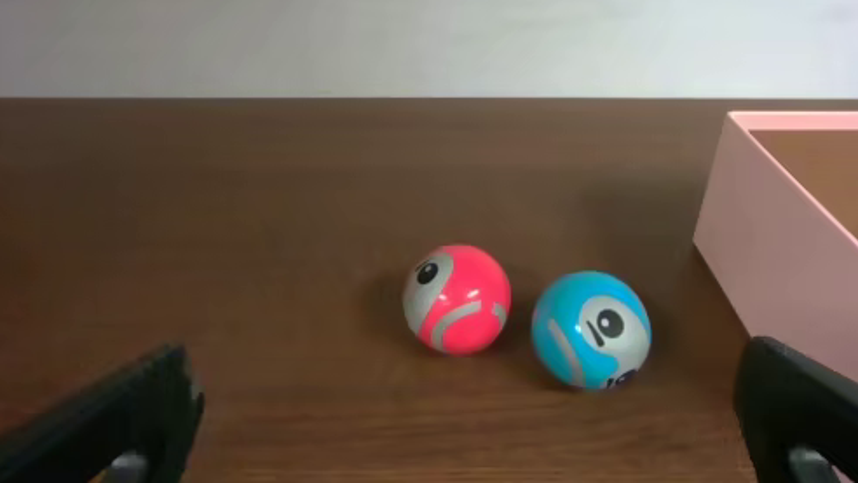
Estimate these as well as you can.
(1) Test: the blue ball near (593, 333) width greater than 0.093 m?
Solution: no
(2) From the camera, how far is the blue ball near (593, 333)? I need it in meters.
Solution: 0.266
